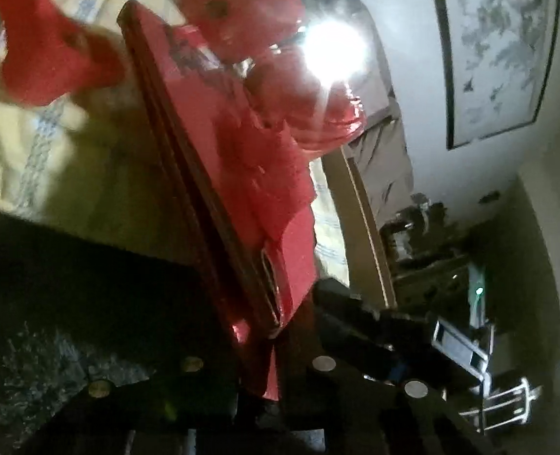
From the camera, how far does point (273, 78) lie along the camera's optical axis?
219mm

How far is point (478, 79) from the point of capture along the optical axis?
4.754ft

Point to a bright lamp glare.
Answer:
(334, 49)

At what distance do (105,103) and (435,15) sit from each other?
1630mm

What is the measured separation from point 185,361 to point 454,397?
197 millimetres

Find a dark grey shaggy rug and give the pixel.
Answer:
(34, 369)

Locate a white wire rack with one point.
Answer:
(503, 403)

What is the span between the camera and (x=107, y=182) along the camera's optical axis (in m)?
0.088

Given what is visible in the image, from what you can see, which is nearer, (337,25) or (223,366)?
(223,366)

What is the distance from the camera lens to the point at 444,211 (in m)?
3.152

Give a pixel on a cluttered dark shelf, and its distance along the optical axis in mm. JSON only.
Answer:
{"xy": [430, 247], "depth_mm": 3117}

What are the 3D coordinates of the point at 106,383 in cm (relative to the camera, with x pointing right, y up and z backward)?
(-4.7, -4.3, -6.4)

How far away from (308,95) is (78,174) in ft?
0.613

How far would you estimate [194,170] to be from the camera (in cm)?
8.7

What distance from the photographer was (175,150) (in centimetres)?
8.9

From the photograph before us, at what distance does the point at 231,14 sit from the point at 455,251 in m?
4.428

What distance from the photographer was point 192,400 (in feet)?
0.218

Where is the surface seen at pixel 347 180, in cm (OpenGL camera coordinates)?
(10.6, 7.4, -46.1)

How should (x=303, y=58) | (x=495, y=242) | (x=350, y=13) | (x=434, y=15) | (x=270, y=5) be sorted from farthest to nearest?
(x=495, y=242), (x=434, y=15), (x=350, y=13), (x=303, y=58), (x=270, y=5)

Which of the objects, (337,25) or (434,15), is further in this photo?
(434,15)

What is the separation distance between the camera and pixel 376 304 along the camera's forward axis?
417 mm
